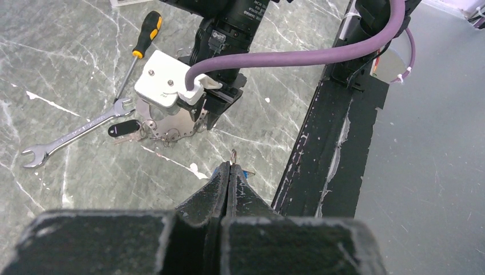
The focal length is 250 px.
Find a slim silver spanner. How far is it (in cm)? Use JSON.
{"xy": [43, 150], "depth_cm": 35.5}
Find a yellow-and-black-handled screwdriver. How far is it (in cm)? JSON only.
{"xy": [152, 22], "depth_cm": 45.0}
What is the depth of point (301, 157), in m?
0.40
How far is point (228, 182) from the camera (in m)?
0.11
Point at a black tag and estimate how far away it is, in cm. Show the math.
Location: (120, 129)
Endpoints: (108, 133), (141, 123)
Apparent span = sqrt((141 - 108)^2 + (133 - 123)^2) = 34 px
Actual span: about 5.2 cm
Distance = focal length * actual span / apparent span = 250 * 5.2 / 34 = 38.2 cm
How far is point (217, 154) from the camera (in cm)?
38.8
